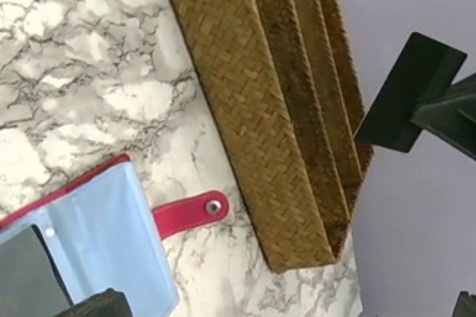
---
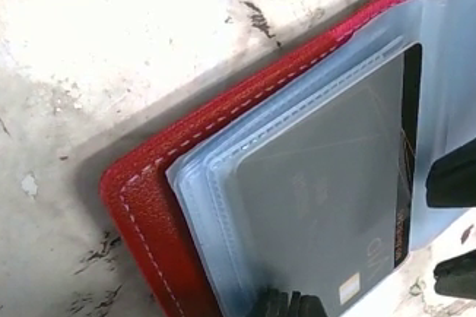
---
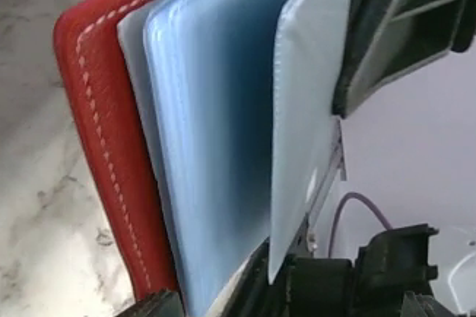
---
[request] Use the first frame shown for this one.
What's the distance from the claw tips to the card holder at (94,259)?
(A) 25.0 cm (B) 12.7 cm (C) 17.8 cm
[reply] C
